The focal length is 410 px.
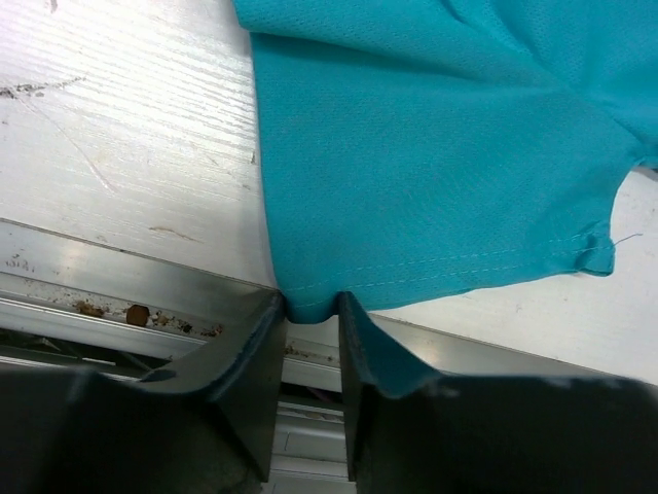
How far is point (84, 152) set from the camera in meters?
0.12

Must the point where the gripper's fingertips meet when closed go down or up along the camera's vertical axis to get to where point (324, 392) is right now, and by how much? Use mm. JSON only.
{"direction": "down", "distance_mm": 41}

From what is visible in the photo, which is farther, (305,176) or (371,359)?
(305,176)

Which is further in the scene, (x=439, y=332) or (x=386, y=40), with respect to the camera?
(x=439, y=332)

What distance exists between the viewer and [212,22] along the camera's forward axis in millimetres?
128

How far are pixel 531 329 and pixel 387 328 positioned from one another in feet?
0.22

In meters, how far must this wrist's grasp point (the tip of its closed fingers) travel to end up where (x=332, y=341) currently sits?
0.03

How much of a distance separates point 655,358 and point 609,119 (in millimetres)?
125

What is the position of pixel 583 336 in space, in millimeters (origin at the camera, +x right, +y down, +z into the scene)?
(119, 39, 185)

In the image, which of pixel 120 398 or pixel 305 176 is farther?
pixel 305 176

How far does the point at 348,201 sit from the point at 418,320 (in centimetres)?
5.8

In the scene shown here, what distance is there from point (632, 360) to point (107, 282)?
235mm

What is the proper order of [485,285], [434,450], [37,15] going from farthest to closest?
[485,285]
[37,15]
[434,450]

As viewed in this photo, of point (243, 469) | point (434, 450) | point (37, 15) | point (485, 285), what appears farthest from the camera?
point (485, 285)

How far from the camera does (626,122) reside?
0.15 metres

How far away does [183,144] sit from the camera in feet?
0.43

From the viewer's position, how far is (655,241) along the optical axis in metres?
0.19

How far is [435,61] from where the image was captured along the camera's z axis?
0.13 meters

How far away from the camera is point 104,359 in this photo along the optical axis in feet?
0.46

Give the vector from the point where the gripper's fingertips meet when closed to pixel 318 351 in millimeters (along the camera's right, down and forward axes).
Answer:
(1, 23, 13)

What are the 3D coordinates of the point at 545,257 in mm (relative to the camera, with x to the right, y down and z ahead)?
(88, 2, 162)

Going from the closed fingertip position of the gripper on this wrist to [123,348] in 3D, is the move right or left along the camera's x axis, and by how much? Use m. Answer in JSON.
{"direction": "left", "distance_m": 0.066}

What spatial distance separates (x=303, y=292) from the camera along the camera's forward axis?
0.468ft

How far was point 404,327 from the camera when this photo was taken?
16.4 centimetres

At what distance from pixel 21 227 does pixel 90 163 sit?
0.101 ft

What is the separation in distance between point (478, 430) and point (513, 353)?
169 mm

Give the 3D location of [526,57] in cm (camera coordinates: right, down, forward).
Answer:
(7.1, -6.8, 14.1)
